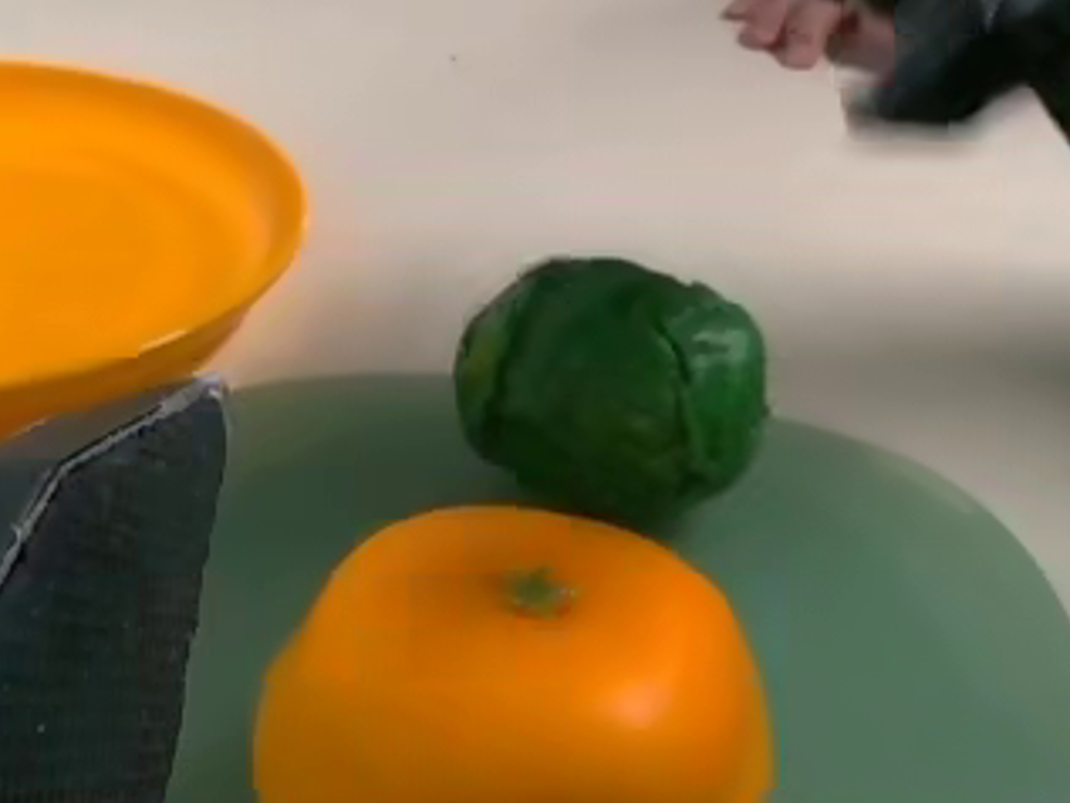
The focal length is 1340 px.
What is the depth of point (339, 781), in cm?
16.5
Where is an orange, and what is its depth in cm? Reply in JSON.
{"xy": [511, 743], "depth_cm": 16.2}
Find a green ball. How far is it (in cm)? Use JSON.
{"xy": [612, 386], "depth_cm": 25.5}
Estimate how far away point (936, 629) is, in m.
0.26
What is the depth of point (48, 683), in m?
0.07
